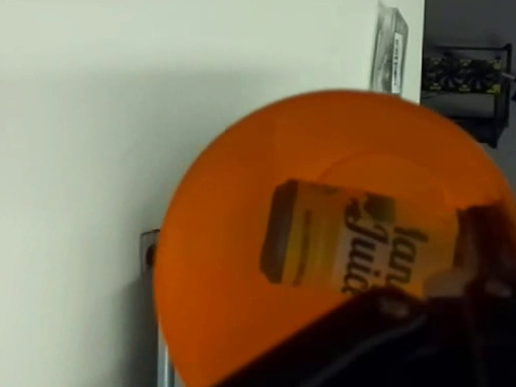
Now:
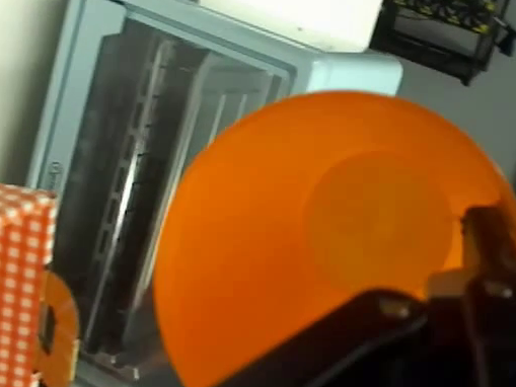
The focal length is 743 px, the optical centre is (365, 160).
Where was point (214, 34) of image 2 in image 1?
hidden
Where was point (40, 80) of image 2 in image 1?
[140, 368]
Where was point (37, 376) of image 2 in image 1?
out of view
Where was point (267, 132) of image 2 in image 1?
moved
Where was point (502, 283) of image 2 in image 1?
on the gripper
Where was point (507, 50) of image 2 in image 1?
out of view
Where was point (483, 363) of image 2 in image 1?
on the gripper
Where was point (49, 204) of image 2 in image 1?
out of view
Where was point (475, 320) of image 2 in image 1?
on the gripper
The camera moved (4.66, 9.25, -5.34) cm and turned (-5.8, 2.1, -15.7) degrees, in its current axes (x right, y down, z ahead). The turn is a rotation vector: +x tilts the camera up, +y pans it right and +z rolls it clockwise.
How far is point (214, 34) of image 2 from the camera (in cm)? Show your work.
In image 1: hidden, so can't triangulate
Estimated depth ~ 45.0 cm
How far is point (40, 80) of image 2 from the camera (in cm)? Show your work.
In image 1: (140, 368)
Lens distortion: small
Without the rotation = (140, 368) rotated by (5.8, -2.1, 15.7) degrees = (77, 221)
Disparity in y = 221 - 80 = 141 px
Pixels from centre = 221 - 160 = 61 px
Depth = (focal length * move down - pixels from centre * move ahead) / disparity = (743 * 9.25 - 61 * (-5.34)) / 141 = (6872.75 - (-325.74)) / 141 = 7198.49 / 141 = 51.1 cm
